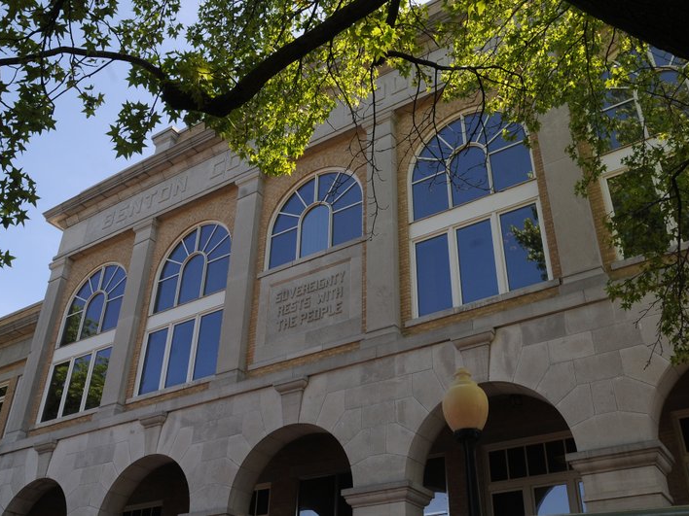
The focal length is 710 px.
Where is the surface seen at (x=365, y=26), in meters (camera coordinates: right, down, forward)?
(0.26, -2.91, 8.96)

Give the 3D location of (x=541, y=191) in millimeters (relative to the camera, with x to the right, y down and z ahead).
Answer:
(3793, -1274, 13774)

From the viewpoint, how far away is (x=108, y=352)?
64.6ft

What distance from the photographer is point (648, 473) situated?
10.0 meters

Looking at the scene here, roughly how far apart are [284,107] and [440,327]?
510cm

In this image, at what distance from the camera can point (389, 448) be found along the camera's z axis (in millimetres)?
12565

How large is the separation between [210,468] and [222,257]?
592cm

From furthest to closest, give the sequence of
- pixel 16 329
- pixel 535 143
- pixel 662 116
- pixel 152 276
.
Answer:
1. pixel 16 329
2. pixel 152 276
3. pixel 535 143
4. pixel 662 116

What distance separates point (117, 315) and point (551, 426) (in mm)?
12477

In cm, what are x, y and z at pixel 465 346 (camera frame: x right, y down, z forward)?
(213, 156, 1257)

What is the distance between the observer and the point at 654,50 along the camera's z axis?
551 inches

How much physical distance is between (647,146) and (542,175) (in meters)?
1.96

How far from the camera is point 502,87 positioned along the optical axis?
1094 centimetres

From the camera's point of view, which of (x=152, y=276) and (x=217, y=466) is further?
(x=152, y=276)

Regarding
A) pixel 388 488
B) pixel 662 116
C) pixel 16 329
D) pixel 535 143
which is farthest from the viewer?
pixel 16 329

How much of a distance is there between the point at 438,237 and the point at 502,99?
12.5 feet

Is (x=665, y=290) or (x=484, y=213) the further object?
(x=484, y=213)

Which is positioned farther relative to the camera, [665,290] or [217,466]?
[217,466]

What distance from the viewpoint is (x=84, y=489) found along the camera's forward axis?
662 inches

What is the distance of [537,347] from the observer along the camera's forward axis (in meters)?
12.0

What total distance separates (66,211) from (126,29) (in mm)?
14473

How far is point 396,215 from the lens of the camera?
50.7 feet

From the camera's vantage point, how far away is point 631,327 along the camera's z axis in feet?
36.7
